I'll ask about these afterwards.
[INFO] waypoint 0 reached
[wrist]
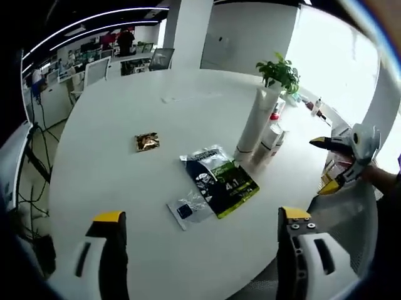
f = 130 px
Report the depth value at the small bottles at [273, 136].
230 mm
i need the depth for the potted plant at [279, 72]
723 mm
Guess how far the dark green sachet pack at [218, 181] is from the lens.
263 mm
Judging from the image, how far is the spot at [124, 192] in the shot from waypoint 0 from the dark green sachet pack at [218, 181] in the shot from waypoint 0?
192 mm
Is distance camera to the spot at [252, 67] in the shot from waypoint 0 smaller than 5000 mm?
yes
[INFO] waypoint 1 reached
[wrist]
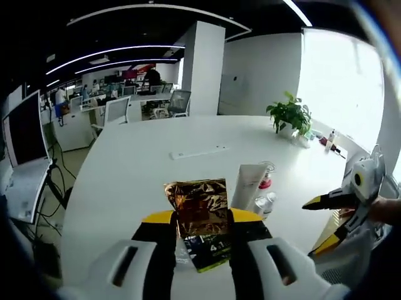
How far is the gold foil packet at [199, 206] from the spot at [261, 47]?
3410 mm
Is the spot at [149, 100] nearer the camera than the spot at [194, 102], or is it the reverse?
the spot at [149, 100]
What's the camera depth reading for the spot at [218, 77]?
2710 mm
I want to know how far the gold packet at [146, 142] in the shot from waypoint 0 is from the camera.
310 mm
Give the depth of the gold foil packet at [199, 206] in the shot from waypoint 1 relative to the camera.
117 mm
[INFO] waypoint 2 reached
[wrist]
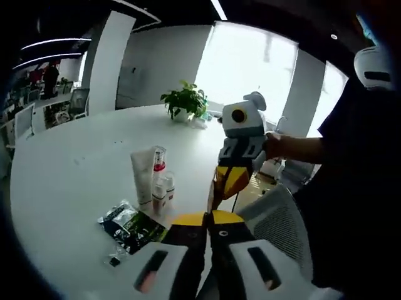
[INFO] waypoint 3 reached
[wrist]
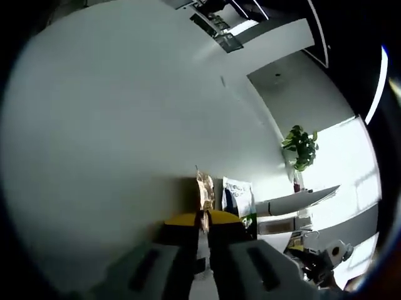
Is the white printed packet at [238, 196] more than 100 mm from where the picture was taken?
yes
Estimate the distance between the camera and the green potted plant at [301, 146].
798 mm
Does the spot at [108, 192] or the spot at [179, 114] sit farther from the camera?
the spot at [179, 114]
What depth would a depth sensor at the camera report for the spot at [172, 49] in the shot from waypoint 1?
4190 mm
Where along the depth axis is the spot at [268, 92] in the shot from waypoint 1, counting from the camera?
2354 mm
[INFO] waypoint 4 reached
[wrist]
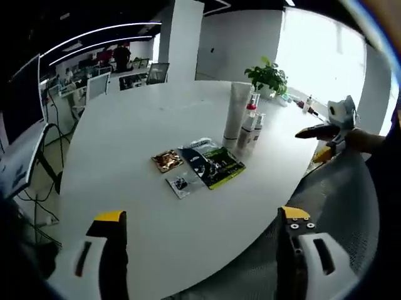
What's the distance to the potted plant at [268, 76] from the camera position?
836 mm
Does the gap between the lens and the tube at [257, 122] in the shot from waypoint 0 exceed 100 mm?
yes
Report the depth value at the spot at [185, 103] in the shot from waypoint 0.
487 mm
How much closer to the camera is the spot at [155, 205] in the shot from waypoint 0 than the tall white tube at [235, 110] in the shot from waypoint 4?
97 mm
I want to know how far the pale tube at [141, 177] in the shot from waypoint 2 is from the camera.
259 mm
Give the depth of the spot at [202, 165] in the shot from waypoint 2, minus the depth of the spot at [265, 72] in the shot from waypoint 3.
-2121 mm
